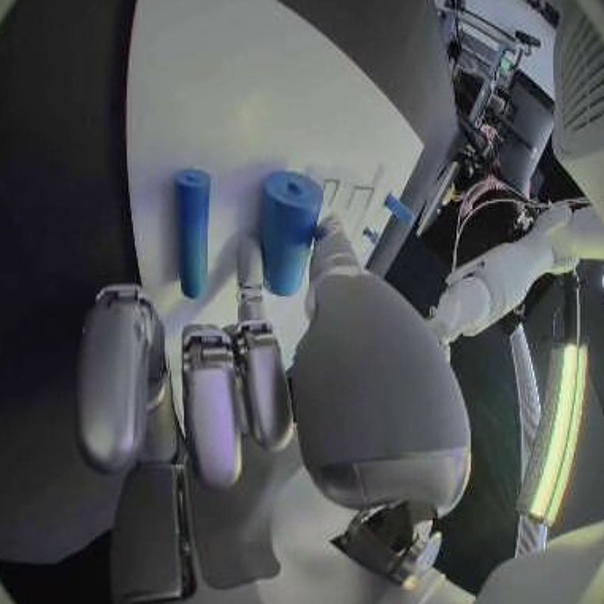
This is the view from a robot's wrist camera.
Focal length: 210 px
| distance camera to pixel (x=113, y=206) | 5.9 cm. |
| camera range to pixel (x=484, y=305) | 31.5 cm. |
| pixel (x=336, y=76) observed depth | 10.1 cm. |
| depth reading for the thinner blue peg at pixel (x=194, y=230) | 7.8 cm. |
